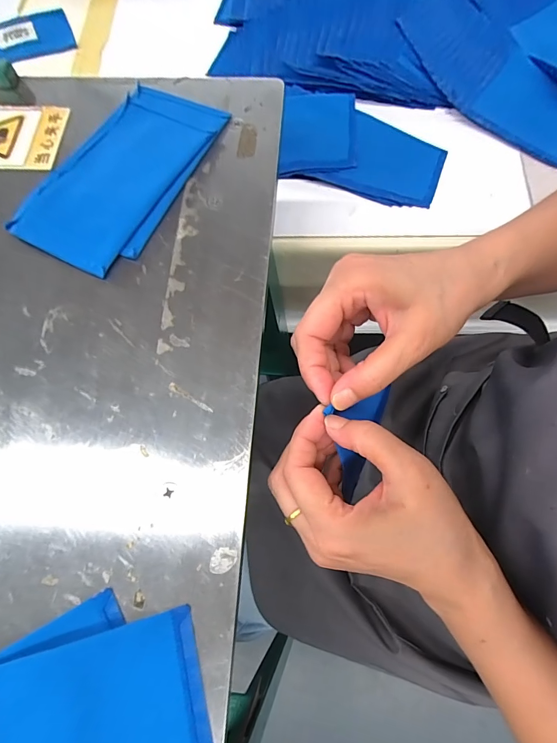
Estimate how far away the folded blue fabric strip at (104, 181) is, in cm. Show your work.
Edges: (172, 94), (60, 261)
Real span ~ 13.9 cm
Span in pixels = sqrt((172 - 60)**2 + (261 - 94)**2) = 201 px
Focal length ~ 370 px
Depth = focal length * real span / span in pixels = 370 * 13.9 / 201 = 25.6 cm
